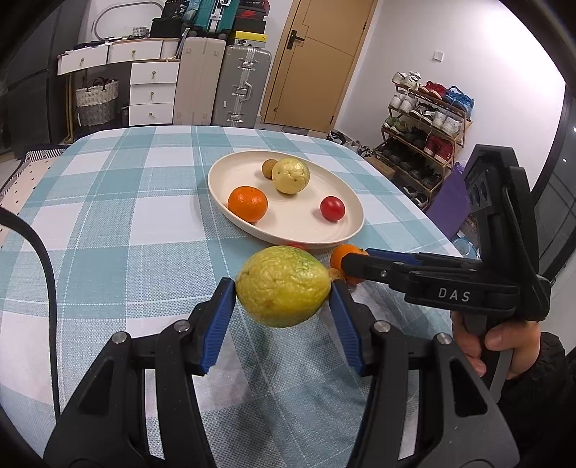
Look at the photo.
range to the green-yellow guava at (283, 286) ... 104 millimetres
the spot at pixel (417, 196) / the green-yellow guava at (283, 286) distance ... 1991 millimetres
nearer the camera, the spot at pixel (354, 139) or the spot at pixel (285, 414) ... The spot at pixel (285, 414)
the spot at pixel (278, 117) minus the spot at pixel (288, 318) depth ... 2263 millimetres
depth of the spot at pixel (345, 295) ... 102 millimetres
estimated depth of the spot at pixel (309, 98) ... 2319 millimetres
